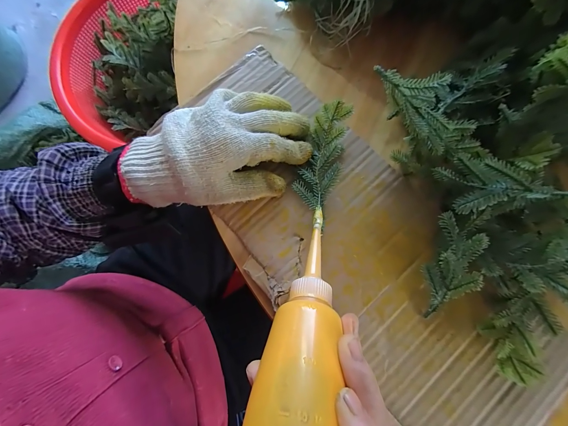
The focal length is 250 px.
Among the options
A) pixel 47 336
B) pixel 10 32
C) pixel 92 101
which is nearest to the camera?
pixel 47 336

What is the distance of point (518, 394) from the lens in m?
0.219

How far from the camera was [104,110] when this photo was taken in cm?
49.3

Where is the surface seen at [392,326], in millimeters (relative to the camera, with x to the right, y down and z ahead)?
(102, 106, 236)

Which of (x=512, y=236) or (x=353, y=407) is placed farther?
(x=512, y=236)

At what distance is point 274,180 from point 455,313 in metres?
0.212

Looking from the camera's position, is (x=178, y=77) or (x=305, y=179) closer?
(x=305, y=179)

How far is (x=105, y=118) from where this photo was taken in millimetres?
498

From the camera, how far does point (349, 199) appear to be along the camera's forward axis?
262 millimetres

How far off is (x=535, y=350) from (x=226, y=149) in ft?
1.025

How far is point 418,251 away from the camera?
0.246m

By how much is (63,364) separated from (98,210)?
13.2 cm

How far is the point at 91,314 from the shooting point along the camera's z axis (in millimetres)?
250

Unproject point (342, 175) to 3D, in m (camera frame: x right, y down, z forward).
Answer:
(0.062, -0.039, 0.265)

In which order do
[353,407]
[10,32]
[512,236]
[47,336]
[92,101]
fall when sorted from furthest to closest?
[10,32], [92,101], [512,236], [47,336], [353,407]

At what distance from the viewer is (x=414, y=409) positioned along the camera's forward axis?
221 millimetres

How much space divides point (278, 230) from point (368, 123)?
15.9 cm

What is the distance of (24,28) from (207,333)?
1692 millimetres

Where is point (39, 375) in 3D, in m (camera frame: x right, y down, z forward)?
(-0.172, 0.115, 0.178)

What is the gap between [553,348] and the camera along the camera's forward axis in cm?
22.5

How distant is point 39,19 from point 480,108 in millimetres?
1805

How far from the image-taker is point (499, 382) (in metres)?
0.223

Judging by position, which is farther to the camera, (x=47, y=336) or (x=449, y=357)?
(x=449, y=357)
